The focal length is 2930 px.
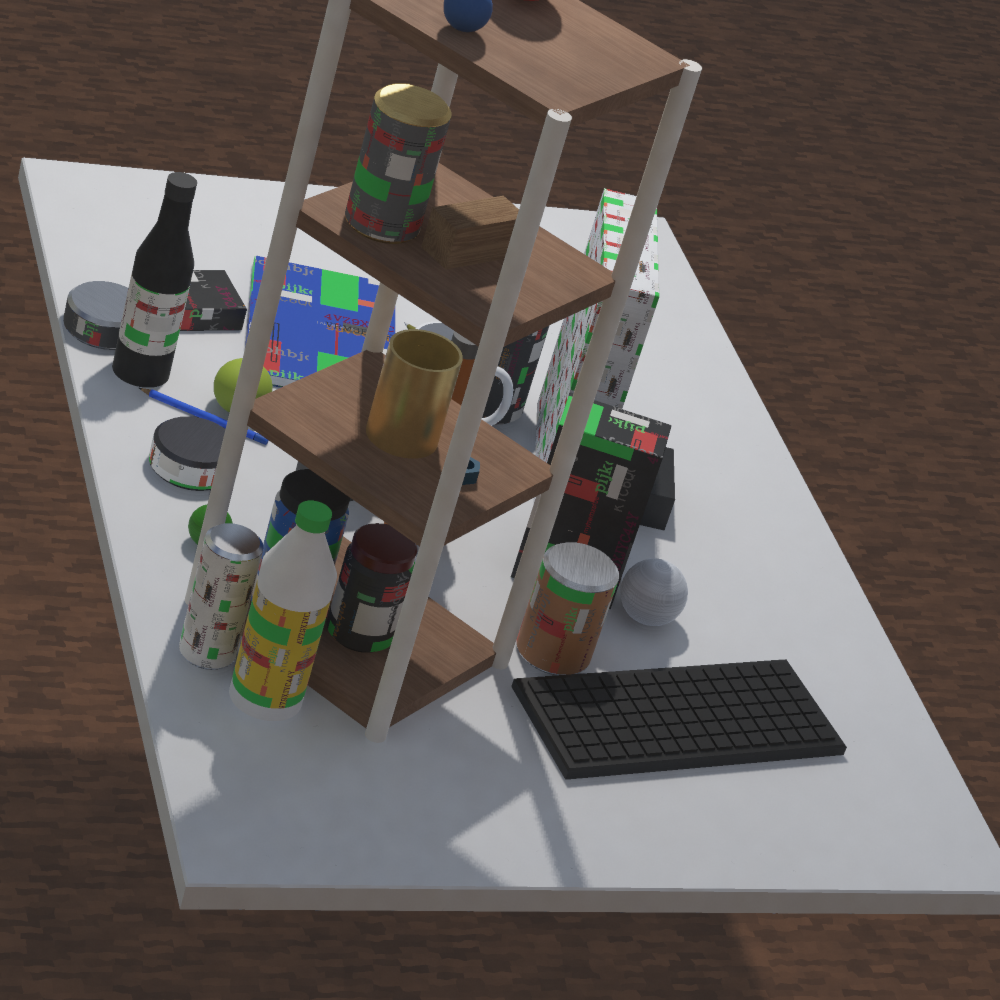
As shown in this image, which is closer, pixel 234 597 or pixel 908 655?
pixel 234 597

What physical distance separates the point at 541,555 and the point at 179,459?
397mm

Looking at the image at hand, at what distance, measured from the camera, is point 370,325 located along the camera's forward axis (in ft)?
8.969

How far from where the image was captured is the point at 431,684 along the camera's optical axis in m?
2.707

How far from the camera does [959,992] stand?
398.0cm

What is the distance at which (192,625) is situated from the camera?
2647 mm

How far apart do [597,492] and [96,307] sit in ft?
1.930

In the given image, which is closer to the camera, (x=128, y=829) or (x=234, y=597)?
(x=234, y=597)

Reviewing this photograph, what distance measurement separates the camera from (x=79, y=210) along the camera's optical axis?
10.702ft

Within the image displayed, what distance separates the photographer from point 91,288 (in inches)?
120.97

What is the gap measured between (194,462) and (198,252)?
1.492 ft

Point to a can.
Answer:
[95,313]

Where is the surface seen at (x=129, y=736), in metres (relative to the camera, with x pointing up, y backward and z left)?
(-0.321, -3.978, 0.502)

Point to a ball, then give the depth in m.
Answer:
[654,592], 2.852 m

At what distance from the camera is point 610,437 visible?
280.2 centimetres

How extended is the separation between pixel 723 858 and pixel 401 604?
0.374m

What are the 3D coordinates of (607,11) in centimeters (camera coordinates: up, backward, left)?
(104.1, -625.1, -22.9)

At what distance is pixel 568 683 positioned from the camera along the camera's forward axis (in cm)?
276.0
